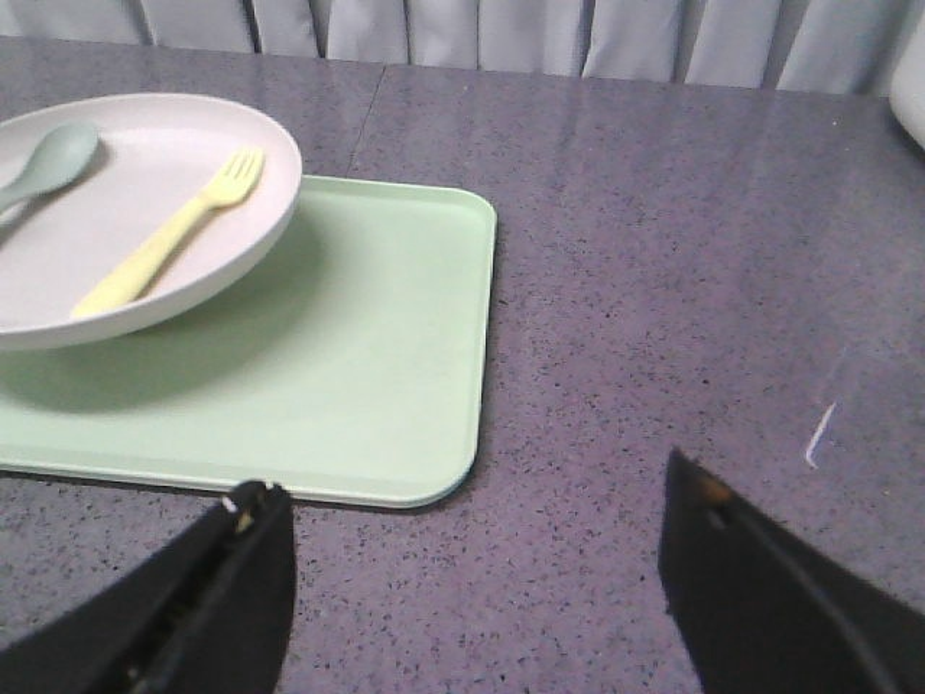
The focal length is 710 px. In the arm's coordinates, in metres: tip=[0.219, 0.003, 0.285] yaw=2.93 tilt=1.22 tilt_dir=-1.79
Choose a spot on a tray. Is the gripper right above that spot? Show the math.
Tray: at (325, 379)
Spot straight below the gripper: below the image
Gap right in the image ≈ -0.072 m
Gap up in the image ≈ 0.201 m
Image right, in the arm's axes = (cos(yaw), sin(yaw)) = (cos(2.93), sin(2.93)) = (-0.978, 0.210)
Image up, in the arm's axes = (-sin(yaw), cos(yaw)) = (-0.210, -0.978)
Move = gap right × image right + gap up × image up = -0.072 × (-0.978, 0.210) + 0.201 × (-0.210, -0.978) = (0.028, -0.212) m
New position = tip + move = (0.219, 0.003) + (0.028, -0.212) = (0.247, -0.209) m
Distance to move = √(0.028² + (-0.212)²) = 0.214 m
Lined up (within 0.02 m)? 0.214 ≥ 0.02, so no
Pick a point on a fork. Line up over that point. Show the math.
Fork: at (229, 187)
Spot straight below the gripper: below the image
Gap right in the image ≈ -0.145 m
Gap up in the image ≈ 0.333 m
Image right, in the arm's axes = (cos(yaw), sin(yaw)) = (cos(2.93), sin(2.93)) = (-0.978, 0.210)
Image up, in the arm's axes = (-sin(yaw), cos(yaw)) = (-0.210, -0.978)
Move = gap right × image right + gap up × image up = -0.145 × (-0.978, 0.210) + 0.333 × (-0.210, -0.978) = (0.072, -0.356) m
New position = tip + move = (0.219, 0.003) + (0.072, -0.356) = (0.291, -0.353) m
Distance to move = √(0.072² + (-0.356)²) = 0.363 m
Lined up to begin with (within 0.02 m)? 0.363 ≥ 0.02, so no
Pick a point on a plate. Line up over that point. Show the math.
Plate: at (165, 143)
Spot straight below the gripper: below the image
Gap right in the image ≈ -0.197 m
Gap up in the image ≈ 0.378 m
Image right, in the arm's axes = (cos(yaw), sin(yaw)) = (cos(2.93), sin(2.93)) = (-0.978, 0.210)
Image up, in the arm's axes = (-sin(yaw), cos(yaw)) = (-0.210, -0.978)
Move = gap right × image right + gap up × image up = -0.197 × (-0.978, 0.210) + 0.378 × (-0.210, -0.978) = (0.113, -0.411) m
New position = tip + move = (0.219, 0.003) + (0.113, -0.411) = (0.332, -0.408) m
Distance to move = √(0.113² + (-0.411)²) = 0.426 m
Lined up to begin with (within 0.02 m)? 0.426 ≥ 0.02, so no
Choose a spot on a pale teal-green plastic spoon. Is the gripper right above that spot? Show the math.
Pale teal-green plastic spoon: at (62, 155)
Spot straight below the gripper: below the image
Gap right in the image ≈ -0.253 m
Gap up in the image ≈ 0.354 m
Image right, in the arm's axes = (cos(yaw), sin(yaw)) = (cos(2.93), sin(2.93)) = (-0.978, 0.210)
Image up, in the arm's axes = (-sin(yaw), cos(yaw)) = (-0.210, -0.978)
Move = gap right × image right + gap up × image up = -0.253 × (-0.978, 0.210) + 0.354 × (-0.210, -0.978) = (0.173, -0.399) m
New position = tip + move = (0.219, 0.003) + (0.173, -0.399) = (0.392, -0.396) m
Distance to move = √(0.173² + (-0.399)²) = 0.435 m
Lined up (within 0.02 m)? 0.435 ≥ 0.02, so no
